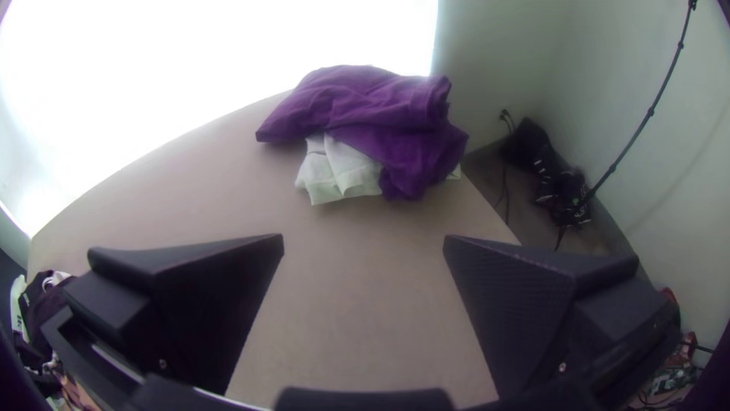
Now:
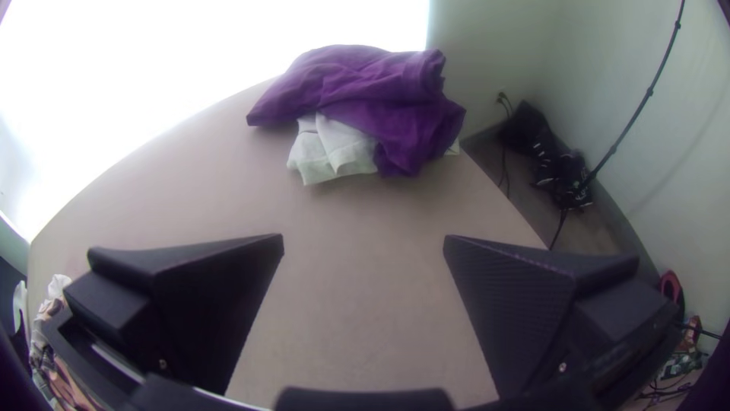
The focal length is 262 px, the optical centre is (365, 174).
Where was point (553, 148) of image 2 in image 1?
[553, 165]
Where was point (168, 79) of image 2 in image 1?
[177, 87]
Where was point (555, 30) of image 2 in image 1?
[559, 48]
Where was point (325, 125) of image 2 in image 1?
[333, 147]
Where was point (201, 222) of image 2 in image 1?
[210, 235]
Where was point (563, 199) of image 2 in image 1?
[561, 216]
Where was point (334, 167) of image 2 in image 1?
[342, 189]
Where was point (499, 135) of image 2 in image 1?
[501, 152]
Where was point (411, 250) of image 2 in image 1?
[412, 270]
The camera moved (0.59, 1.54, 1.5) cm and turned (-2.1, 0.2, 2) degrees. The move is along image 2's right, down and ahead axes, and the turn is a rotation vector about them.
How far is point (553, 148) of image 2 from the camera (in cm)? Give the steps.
Match in image 1: (553, 165)
Lens distortion: too large to triangulate
Depth ≈ 120.0 cm
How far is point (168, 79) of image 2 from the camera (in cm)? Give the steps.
Match in image 1: (177, 87)
Lens distortion: too large to triangulate
Depth ≈ 48.0 cm
